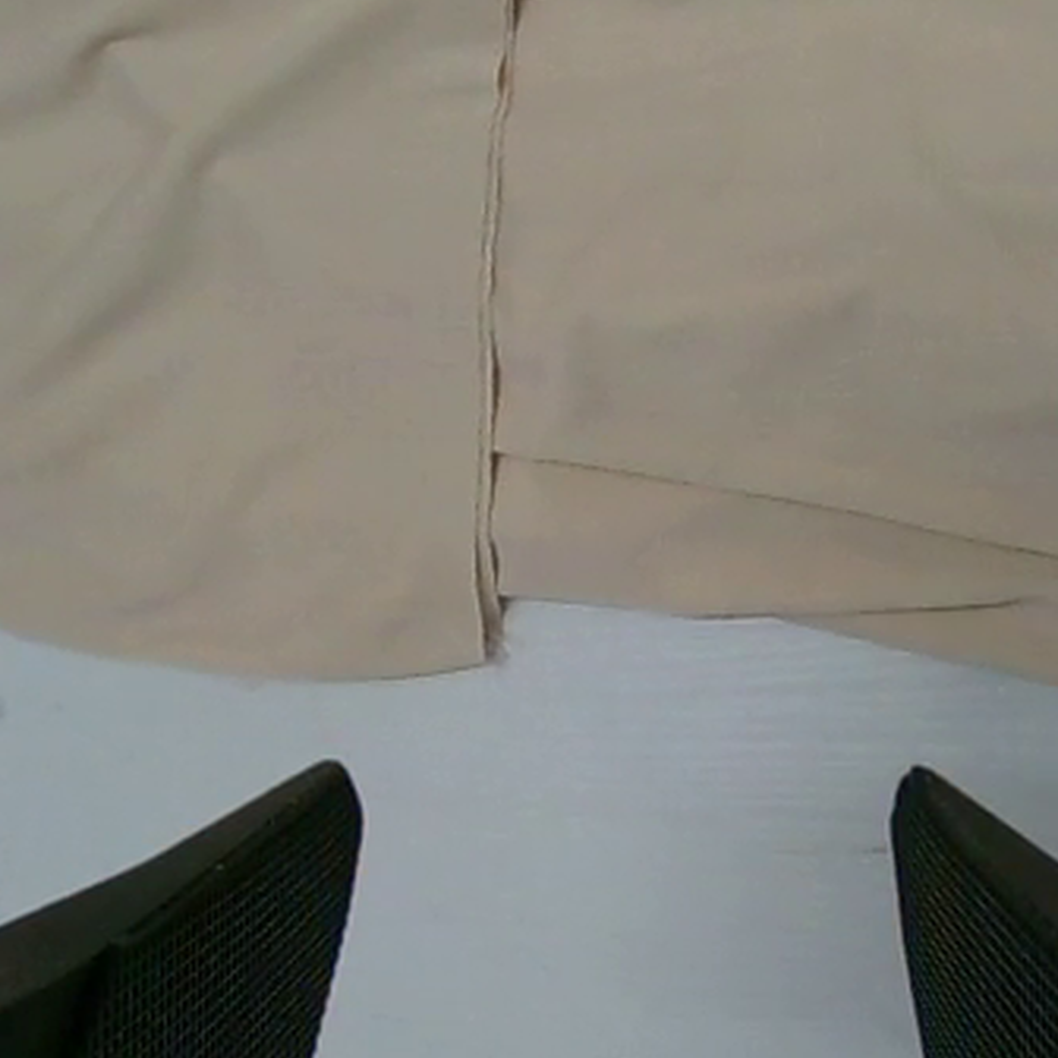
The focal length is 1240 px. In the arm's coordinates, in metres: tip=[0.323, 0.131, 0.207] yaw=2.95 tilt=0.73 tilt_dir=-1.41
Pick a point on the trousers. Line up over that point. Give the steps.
Trousers: at (924, 294)
Going straight down, the gripper lands at: (854, 579)
Offset right in the image ≈ 0.015 m
Offset up in the image ≈ 0.070 m
Image right, in the arm's axes = (cos(yaw), sin(yaw)) = (cos(2.95), sin(2.95)) = (-0.982, 0.190)
Image up, in the arm's axes = (-sin(yaw), cos(yaw)) = (-0.190, -0.982)
Move = offset right × image right + offset up × image up = 0.015 × (-0.982, 0.190) + 0.070 × (-0.190, -0.982) = (-0.028, -0.066) m
Target = tip + move = (0.323, 0.131) + (-0.028, -0.066) = (0.295, 0.065) m
Length of the move = √((-0.028)² + (-0.066)²) = 0.072 m
Lined up to begin with (within 0.02 m)? 0.072 ≥ 0.02, so no
